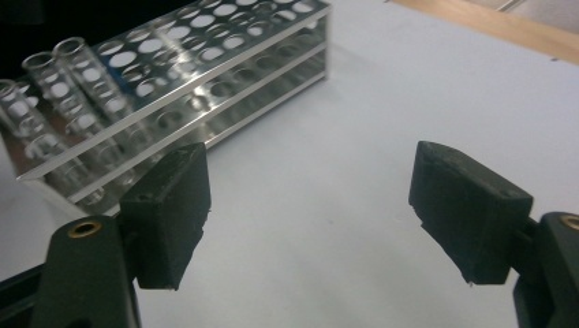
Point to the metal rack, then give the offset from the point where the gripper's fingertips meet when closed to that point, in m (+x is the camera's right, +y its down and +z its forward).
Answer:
[224,41], offset (-0.057, -0.097, 0.107)

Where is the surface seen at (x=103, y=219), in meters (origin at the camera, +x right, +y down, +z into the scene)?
(-0.043, 0.013, 0.069)

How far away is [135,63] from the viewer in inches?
8.31

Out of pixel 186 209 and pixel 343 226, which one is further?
pixel 343 226

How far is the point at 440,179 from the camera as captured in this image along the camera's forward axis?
0.283 ft

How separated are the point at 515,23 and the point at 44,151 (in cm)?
49.4

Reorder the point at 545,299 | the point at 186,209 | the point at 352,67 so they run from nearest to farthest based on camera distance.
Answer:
the point at 545,299, the point at 186,209, the point at 352,67

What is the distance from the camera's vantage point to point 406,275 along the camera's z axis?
18.0 cm

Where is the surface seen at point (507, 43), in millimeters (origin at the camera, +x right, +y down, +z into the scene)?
(230, -128, 311)

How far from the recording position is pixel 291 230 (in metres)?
0.204

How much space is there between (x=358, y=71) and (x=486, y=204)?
0.833 ft

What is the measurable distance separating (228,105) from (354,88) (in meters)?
0.127

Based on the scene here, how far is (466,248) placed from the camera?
0.079 m

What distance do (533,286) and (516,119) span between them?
0.772ft

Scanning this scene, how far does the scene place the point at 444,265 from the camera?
18.1 cm

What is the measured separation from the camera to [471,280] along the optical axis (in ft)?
0.255

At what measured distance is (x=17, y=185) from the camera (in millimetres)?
249

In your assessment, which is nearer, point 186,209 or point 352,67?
point 186,209
